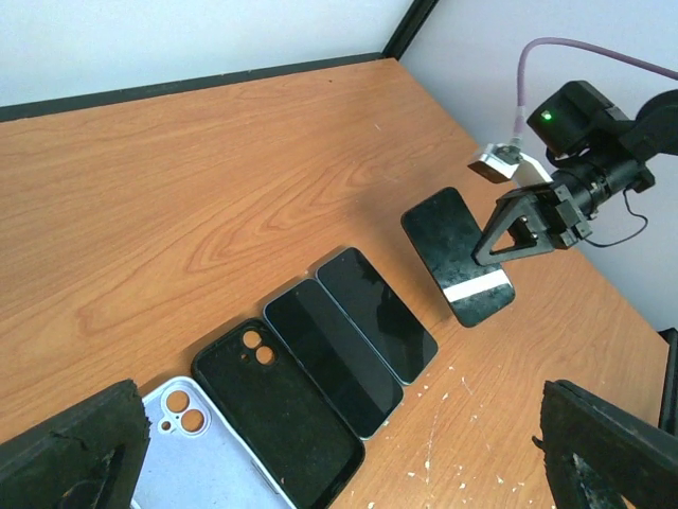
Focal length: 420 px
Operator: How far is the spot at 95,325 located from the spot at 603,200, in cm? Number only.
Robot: 49.5
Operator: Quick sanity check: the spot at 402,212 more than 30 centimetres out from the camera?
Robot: Yes
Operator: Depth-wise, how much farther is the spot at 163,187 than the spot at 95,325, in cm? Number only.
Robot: 9.1
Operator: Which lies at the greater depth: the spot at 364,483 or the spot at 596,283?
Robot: spot at 596,283
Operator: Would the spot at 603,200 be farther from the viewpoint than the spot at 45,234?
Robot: Yes
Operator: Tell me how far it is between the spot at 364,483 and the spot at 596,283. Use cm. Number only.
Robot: 56.2
